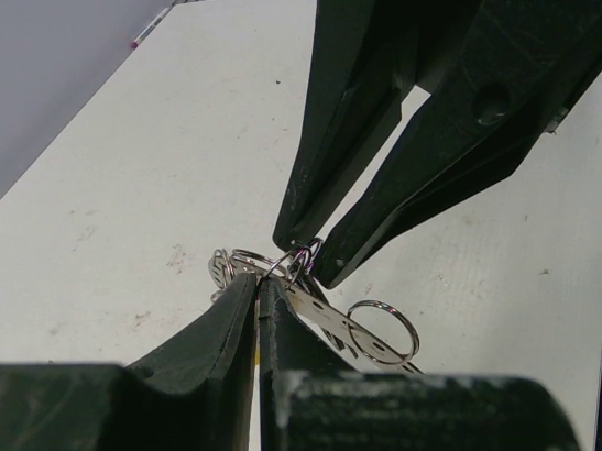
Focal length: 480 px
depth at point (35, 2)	69cm
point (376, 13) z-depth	12cm
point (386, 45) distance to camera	13cm
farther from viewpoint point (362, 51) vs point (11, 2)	Point (11, 2)
